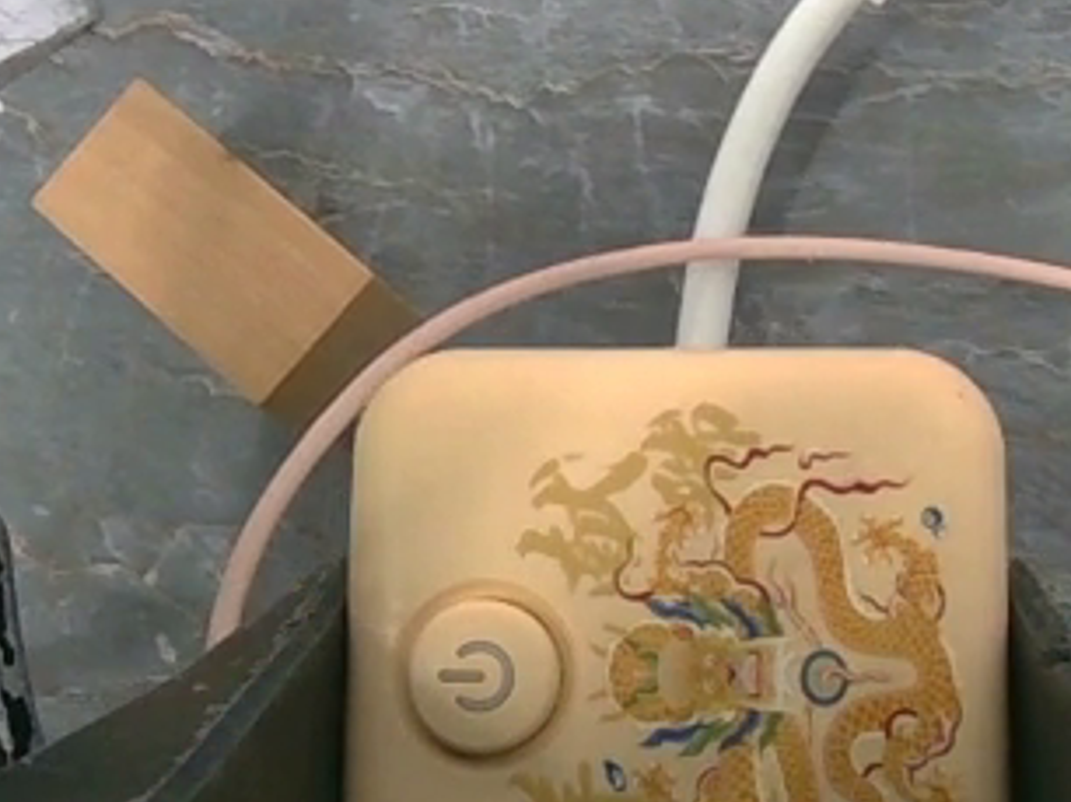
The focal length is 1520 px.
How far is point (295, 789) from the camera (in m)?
0.117
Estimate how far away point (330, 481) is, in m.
0.230
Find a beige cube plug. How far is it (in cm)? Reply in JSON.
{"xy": [677, 677], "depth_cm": 12.3}
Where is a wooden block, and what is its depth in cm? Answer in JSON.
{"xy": [222, 292], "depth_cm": 21.3}
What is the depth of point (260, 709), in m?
0.108
